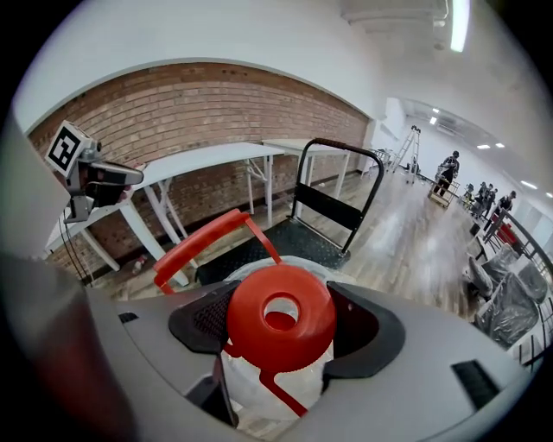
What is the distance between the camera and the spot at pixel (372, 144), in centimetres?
about 255.3cm

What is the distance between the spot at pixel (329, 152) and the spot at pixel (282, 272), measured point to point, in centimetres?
about 123.4cm

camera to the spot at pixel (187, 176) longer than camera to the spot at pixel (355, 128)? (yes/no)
no

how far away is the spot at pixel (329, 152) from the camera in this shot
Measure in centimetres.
about 104.3cm

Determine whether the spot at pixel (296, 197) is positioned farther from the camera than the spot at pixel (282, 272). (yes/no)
yes

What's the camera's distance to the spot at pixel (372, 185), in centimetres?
about 253.8cm

